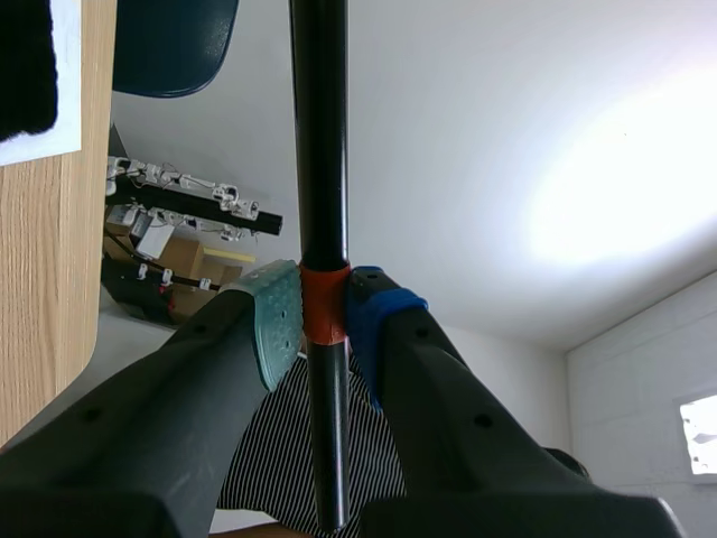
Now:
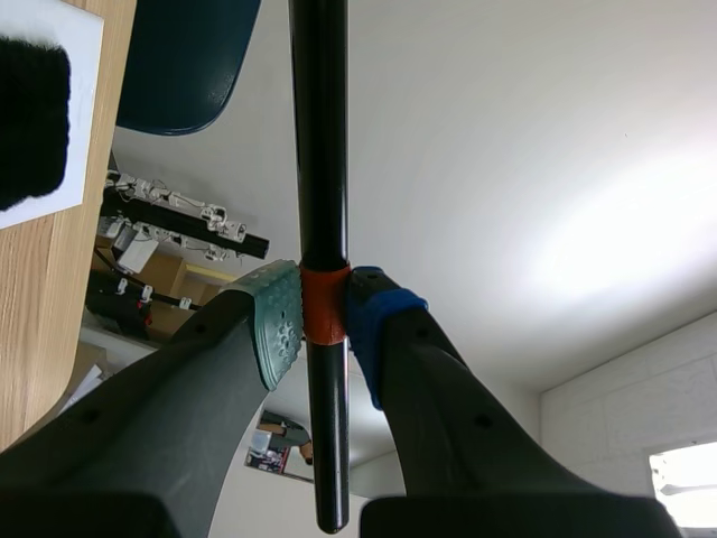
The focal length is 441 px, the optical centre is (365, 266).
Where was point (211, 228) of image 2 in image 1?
[223, 207]
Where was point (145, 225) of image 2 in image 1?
[159, 211]
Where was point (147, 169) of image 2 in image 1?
[155, 152]
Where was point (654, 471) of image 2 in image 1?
[686, 420]
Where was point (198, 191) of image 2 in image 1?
[208, 169]
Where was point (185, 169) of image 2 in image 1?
[193, 151]
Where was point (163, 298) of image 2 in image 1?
[183, 281]
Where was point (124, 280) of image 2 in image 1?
[144, 266]
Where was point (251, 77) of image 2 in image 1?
[250, 49]
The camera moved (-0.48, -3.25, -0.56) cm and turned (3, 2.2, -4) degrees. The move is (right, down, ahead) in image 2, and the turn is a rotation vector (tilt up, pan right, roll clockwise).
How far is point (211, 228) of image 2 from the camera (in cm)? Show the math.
In image 1: (223, 207)
Lens distortion: small
With the camera's turn undone = (223, 207) rotated by (-3, -2.2, 4) degrees = (209, 219)
Shift in y = 219 - 228 = -9 px, too small to triangulate
Depth by eye ≈ 175.8 cm
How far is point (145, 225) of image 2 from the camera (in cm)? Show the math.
In image 1: (159, 211)
Lens distortion: small
With the camera's turn undone = (159, 211) rotated by (-3, -2.2, 4) degrees = (143, 219)
Shift in y = 219 - 225 = -6 px, too small to triangulate
Depth by eye ≈ 183.6 cm
